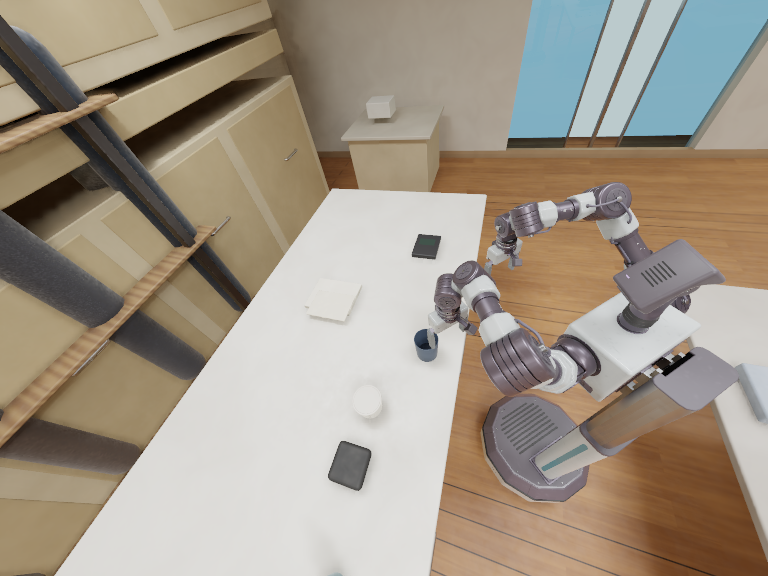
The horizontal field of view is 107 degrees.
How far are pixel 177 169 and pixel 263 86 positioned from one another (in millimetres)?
1305

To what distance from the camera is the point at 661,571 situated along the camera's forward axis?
1.352m

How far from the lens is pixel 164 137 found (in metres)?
2.037

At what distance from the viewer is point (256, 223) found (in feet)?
8.248

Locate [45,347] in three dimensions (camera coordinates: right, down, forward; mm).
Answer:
(-1625, 286, 1361)

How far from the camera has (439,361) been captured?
1216 millimetres

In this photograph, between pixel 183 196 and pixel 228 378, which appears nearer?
pixel 228 378

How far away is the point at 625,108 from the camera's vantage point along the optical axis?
350.5cm

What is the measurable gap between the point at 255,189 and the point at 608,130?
442.6cm

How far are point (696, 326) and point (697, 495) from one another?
5.068 ft

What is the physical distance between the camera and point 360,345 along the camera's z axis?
4.342 ft

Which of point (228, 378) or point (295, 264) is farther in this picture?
point (295, 264)

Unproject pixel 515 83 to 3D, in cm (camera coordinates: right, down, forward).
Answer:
(151.2, -235.1, 325.9)

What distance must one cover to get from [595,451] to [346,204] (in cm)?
190.9

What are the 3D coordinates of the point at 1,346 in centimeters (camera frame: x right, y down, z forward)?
(-166.2, 25.4, 123.2)

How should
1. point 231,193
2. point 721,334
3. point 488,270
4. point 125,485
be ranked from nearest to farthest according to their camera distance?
point 488,270 → point 125,485 → point 721,334 → point 231,193

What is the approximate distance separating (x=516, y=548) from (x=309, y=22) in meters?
5.176

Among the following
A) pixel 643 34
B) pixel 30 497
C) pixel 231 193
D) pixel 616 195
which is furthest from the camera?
pixel 643 34

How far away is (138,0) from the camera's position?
151.0 centimetres

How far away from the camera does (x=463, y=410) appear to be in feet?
6.346

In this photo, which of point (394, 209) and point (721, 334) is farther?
point (394, 209)

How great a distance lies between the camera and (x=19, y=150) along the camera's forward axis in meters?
1.206

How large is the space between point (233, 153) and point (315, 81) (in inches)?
97.24
